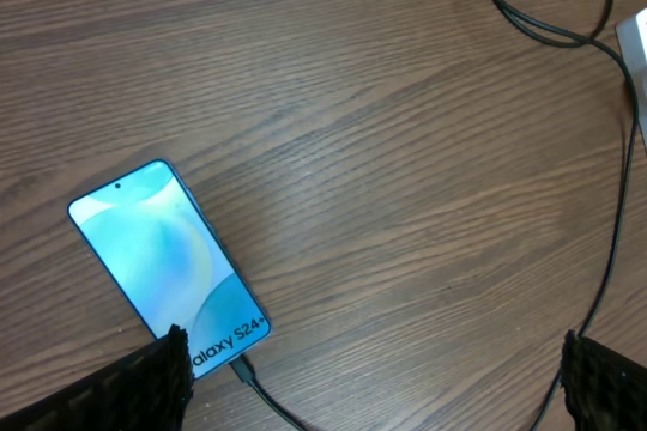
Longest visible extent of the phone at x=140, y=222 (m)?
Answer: about 0.157 metres
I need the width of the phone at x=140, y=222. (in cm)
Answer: about 7.6 centimetres
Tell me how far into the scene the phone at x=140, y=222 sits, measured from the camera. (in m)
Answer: about 0.280 metres
